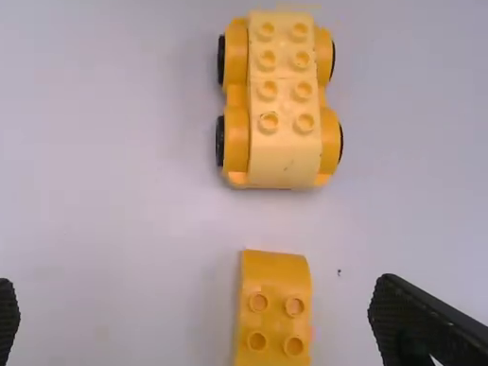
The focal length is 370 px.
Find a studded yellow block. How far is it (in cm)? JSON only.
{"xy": [272, 341], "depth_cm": 16.0}
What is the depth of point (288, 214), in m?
0.196
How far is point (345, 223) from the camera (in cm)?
19.4
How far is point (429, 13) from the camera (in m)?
0.228
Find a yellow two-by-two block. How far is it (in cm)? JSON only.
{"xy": [278, 136], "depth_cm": 16.7}
